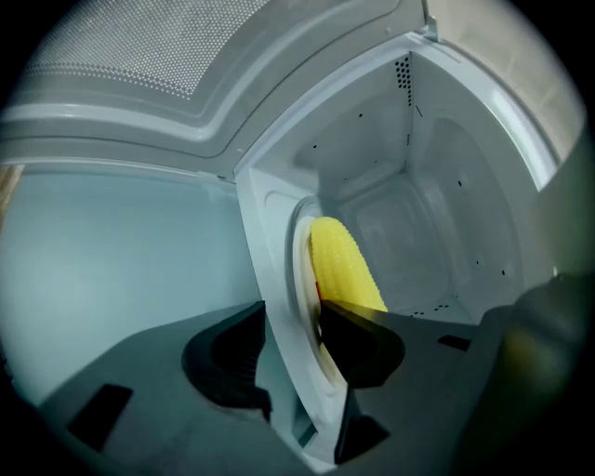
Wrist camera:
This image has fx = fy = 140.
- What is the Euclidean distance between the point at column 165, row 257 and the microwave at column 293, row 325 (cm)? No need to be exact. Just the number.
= 11
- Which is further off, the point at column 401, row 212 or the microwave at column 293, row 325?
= point at column 401, row 212
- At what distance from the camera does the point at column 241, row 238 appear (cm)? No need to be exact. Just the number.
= 14
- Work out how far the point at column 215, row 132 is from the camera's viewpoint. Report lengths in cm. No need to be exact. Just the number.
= 9
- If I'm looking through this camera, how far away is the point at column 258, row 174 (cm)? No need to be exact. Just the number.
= 13
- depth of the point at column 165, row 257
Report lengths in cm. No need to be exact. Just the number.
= 8
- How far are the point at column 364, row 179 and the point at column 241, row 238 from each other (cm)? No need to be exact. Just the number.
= 24
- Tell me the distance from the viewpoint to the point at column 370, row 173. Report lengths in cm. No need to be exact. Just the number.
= 23
